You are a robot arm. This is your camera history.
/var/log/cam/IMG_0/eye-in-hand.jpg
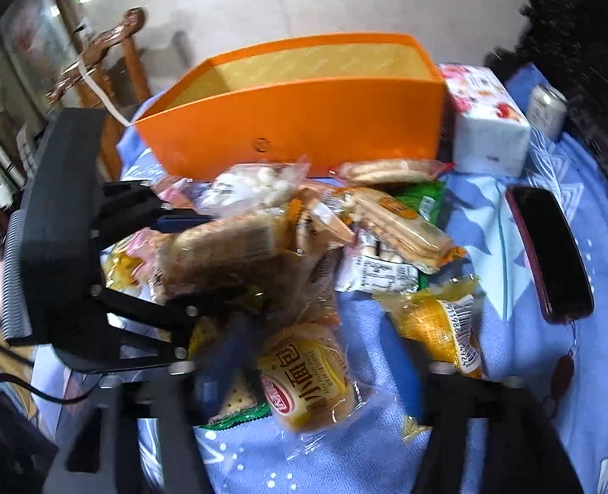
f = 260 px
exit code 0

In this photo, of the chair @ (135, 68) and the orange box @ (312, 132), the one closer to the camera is the orange box.
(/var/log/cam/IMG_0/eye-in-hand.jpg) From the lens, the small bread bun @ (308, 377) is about 0.136 m away.
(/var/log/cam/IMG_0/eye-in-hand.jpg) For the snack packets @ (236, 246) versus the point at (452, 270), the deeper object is the point at (452, 270).
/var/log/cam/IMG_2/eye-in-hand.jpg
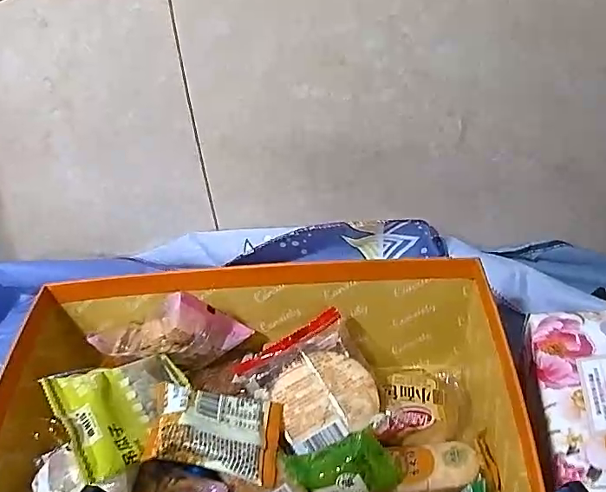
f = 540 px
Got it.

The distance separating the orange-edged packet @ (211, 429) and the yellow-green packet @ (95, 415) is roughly 0.073 m.
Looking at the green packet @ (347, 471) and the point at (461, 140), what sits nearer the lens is the green packet @ (347, 471).
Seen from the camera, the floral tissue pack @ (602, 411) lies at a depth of 0.288 m.
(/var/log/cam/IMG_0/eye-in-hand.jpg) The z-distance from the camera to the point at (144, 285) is 0.235 m.
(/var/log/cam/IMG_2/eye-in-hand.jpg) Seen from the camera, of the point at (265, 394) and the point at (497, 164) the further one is the point at (497, 164).
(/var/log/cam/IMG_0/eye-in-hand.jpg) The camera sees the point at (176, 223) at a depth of 0.177 m.
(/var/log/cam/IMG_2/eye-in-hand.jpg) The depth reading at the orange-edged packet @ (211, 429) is 0.303 m.
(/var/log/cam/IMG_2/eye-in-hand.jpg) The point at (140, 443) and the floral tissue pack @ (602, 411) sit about 0.290 m from each other.
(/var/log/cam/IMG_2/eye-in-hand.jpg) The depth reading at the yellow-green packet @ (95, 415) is 0.297 m.
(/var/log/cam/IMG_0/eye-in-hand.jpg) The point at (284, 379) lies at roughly 0.136 m from the camera.
